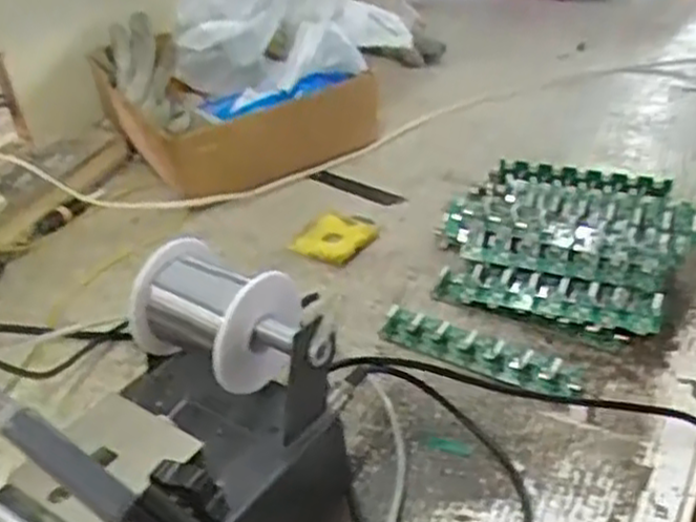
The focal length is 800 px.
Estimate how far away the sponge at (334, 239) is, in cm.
65.3
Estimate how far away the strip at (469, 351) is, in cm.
54.1
